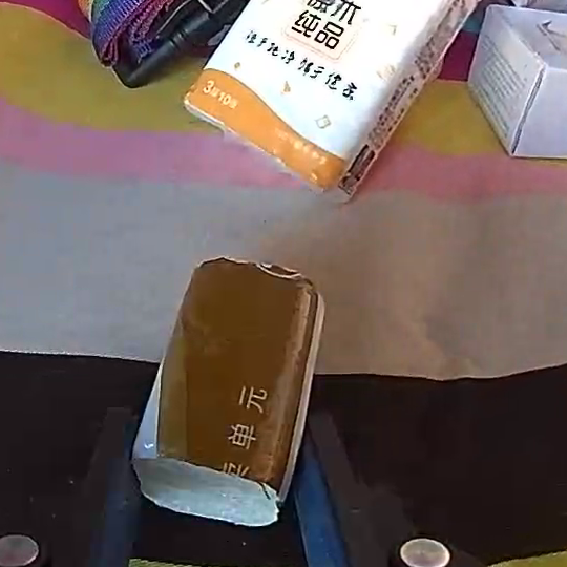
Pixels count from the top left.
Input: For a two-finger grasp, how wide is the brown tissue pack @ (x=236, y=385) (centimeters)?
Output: 2.6 cm
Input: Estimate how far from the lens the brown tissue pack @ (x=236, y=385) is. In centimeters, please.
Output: 10.6 cm
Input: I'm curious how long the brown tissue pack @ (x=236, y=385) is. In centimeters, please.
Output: 4.7 cm
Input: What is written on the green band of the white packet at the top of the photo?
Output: The band on the white packet is orange rather than green, and it bears the numbers 3 and 10 alongside small characters.
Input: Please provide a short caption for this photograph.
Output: Gripper around a brown packet on colourful fabric
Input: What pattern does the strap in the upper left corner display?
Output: The strap displays multicoloured, rainbow-like stripes.
